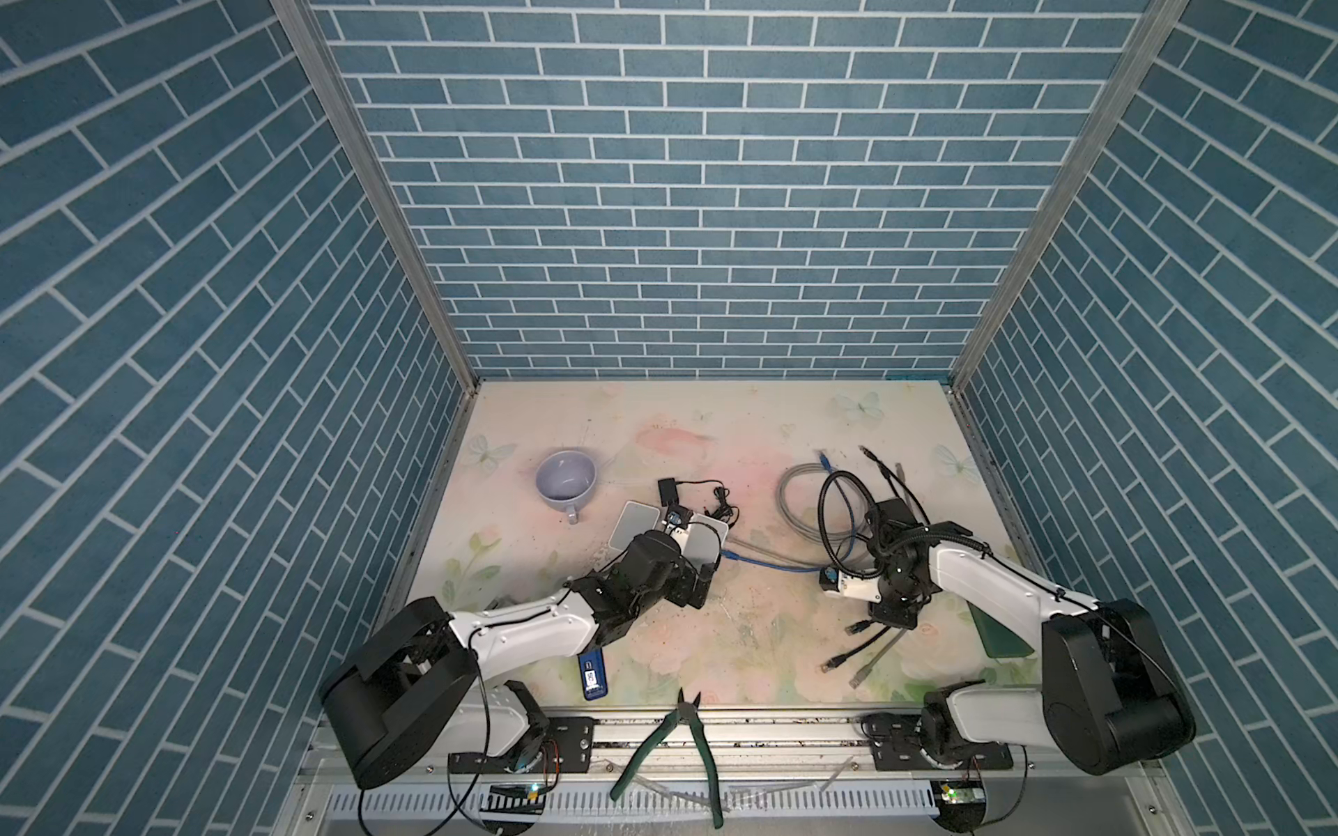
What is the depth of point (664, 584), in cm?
69.6
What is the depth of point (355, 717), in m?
0.42
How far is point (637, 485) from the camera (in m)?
1.05
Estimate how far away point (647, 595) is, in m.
0.70
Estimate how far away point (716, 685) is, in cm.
81.0
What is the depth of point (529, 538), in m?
0.98
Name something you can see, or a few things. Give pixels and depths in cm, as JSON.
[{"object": "lavender ceramic cup", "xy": [566, 480], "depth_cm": 103.4}]
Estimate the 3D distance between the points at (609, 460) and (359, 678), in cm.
67.2
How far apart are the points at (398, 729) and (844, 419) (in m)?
1.00
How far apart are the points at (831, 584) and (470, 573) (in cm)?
63.3
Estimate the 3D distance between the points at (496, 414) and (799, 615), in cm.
78.8
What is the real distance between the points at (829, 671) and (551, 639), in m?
0.48
